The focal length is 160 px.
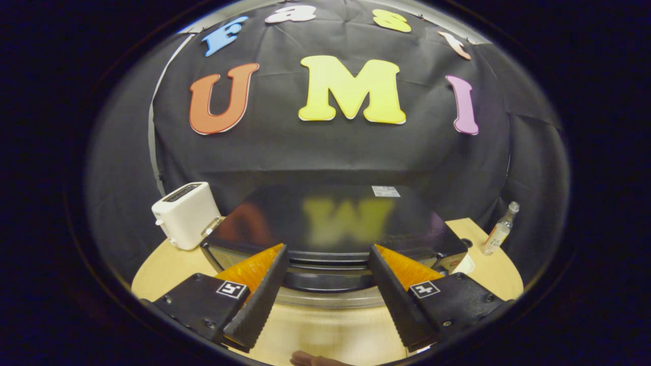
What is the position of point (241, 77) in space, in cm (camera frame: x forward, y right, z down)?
(37.5, -30.8, -43.4)

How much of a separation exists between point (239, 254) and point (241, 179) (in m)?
0.44

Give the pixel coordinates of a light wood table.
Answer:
(325, 333)

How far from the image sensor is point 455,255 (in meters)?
0.12

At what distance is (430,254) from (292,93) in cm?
54.8

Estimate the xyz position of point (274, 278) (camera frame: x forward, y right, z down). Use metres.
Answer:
(0.096, -0.041, 0.078)

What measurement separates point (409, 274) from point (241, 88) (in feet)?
2.13

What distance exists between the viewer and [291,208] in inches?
9.21

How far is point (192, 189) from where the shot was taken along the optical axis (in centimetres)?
36.1

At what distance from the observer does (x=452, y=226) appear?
43.6 centimetres

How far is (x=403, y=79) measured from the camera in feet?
1.32

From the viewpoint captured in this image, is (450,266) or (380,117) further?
(380,117)

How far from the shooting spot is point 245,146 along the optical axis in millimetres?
470

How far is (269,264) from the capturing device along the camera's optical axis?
107 mm

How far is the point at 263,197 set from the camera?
263 mm

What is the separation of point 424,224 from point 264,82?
0.60m

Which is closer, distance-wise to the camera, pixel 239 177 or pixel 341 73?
pixel 341 73

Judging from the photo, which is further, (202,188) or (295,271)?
(202,188)
